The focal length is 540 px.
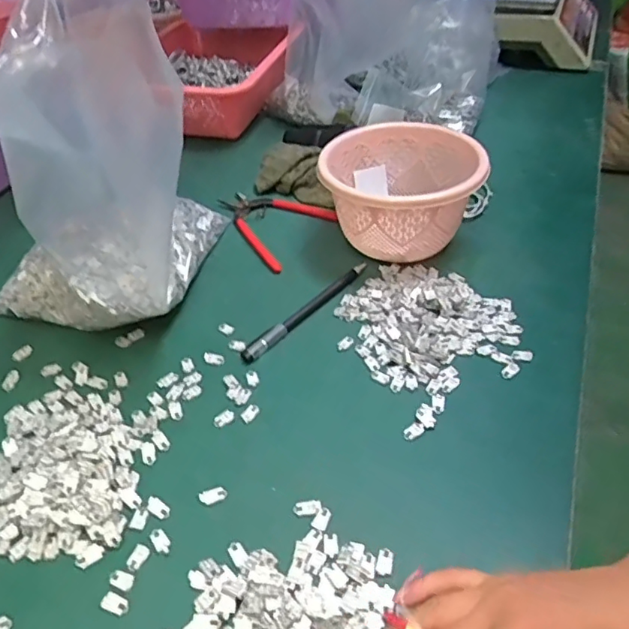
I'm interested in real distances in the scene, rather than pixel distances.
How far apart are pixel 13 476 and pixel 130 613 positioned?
131 millimetres

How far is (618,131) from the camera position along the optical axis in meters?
2.060

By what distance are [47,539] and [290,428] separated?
16.6 cm

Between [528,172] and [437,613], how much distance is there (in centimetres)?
50.3

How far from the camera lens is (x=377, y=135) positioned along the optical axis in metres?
0.545

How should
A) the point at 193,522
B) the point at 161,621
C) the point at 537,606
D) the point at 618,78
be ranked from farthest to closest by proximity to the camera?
1. the point at 618,78
2. the point at 193,522
3. the point at 161,621
4. the point at 537,606

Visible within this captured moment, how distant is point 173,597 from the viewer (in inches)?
11.82

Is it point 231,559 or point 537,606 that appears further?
point 231,559

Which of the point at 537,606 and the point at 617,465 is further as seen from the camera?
the point at 617,465

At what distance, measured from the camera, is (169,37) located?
0.878 meters

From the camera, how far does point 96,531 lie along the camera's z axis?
332mm

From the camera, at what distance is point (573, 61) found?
855mm

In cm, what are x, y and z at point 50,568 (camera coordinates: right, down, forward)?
(-15.6, 15.0, 31.8)

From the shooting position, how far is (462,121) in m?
0.684

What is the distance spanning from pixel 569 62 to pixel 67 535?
3.083 feet

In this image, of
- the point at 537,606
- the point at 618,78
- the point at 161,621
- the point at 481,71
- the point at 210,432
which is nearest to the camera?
the point at 537,606

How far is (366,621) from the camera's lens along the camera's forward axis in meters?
0.284

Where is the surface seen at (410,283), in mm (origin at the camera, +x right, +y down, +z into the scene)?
(87, -28, 483)

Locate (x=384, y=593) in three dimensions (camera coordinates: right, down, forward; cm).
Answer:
(3.8, 15.3, 29.5)

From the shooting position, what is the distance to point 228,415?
393mm

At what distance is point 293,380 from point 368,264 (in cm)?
15.4

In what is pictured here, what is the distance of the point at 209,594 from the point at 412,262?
0.330 meters

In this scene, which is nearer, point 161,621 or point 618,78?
point 161,621
